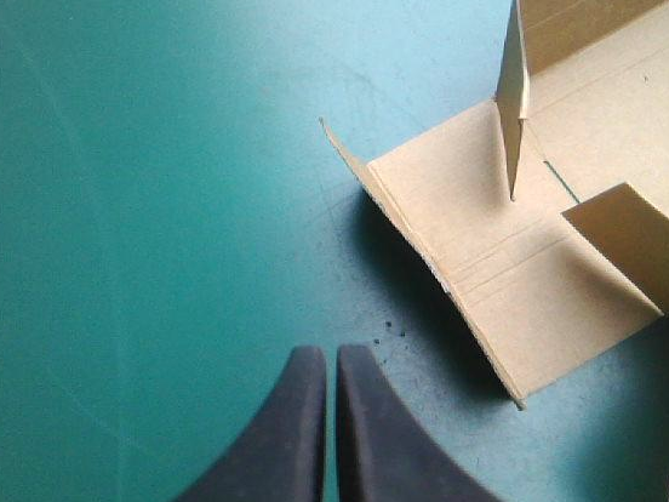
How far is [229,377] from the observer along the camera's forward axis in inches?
14.82

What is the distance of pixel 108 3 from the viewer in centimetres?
47.7

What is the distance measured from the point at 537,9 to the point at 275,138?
188 millimetres

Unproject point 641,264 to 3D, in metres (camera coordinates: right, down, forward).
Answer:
(0.166, 0.007, 0.328)

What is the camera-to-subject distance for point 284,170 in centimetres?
41.8

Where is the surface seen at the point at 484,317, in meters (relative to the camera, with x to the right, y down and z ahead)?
(0.091, 0.040, 0.368)

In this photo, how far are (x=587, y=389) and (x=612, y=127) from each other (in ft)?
0.557

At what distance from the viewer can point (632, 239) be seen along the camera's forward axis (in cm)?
31.5

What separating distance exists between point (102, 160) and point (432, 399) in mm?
283

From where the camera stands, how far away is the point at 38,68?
1.518 ft

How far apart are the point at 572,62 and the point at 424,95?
0.101 metres

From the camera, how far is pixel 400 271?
1.278 feet

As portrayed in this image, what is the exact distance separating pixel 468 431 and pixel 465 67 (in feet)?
0.825

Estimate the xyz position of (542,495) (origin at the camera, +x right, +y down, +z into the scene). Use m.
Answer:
(0.116, 0.137, 0.344)

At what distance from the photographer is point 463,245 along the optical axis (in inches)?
15.08

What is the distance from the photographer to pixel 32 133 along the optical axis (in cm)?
44.5

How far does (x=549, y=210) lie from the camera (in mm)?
385

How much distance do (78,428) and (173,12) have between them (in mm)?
313
